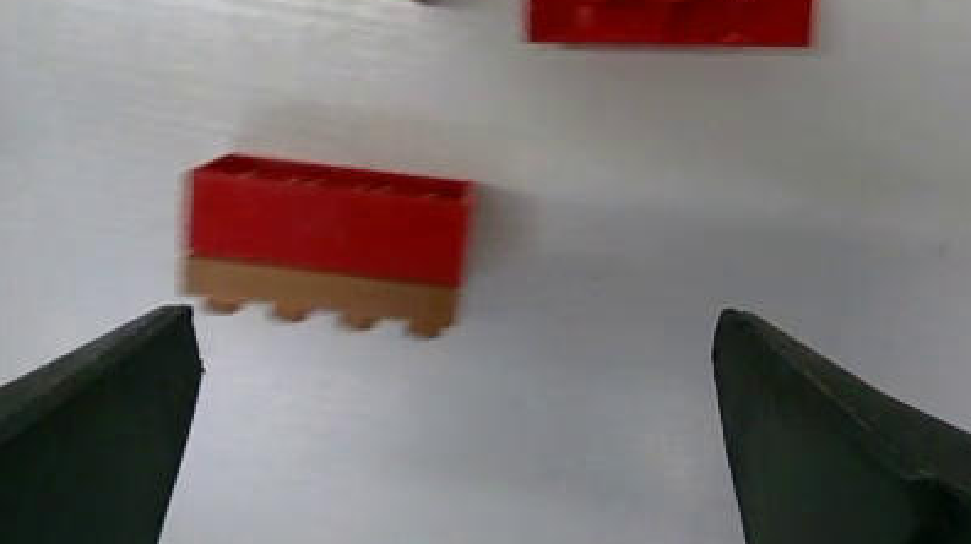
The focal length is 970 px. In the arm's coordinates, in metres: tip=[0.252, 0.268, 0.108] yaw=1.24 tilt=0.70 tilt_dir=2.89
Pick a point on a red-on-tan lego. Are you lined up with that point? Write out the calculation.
Red-on-tan lego: pixel (332, 248)
Going straight down, the gripper lands at: (494, 221)
Error right in the image ~ -0.035 m
Error up in the image ~ -0.002 m
Image right, in the arm's axes = (cos(yaw), sin(yaw)) = (cos(1.24), sin(1.24)) = (0.325, 0.946)
Image up, in the arm's axes = (-sin(yaw), cos(yaw)) = (-0.946, 0.325)
Move = error right * image right + error up * image up = -0.035 * (0.325, 0.946) + (-0.002) * (-0.946, 0.325) = (-0.009, -0.034) m
Goal = tip + move = (0.252, 0.268) + (-0.009, -0.034) = (0.243, 0.234) m
Distance to move = sqrt((-0.009)**2 + (-0.034)**2) = 0.035 m
Lined up (within 0.02 m)? 0.035 >= 0.02, so no
